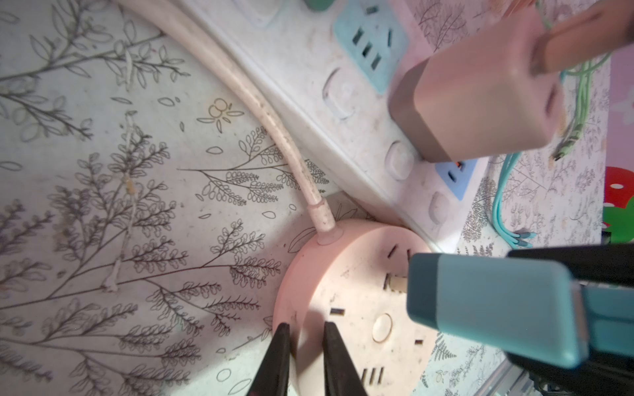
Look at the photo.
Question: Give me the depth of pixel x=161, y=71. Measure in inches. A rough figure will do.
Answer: 3 in.

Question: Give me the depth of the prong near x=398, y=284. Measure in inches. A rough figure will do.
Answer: 4 in.

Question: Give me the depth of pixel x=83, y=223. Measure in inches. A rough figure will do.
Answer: 3 in.

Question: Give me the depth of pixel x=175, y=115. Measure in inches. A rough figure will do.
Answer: 4 in.

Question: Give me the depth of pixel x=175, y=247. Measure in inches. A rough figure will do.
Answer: 4 in.

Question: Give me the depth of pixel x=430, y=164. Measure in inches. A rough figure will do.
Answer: 5 in.

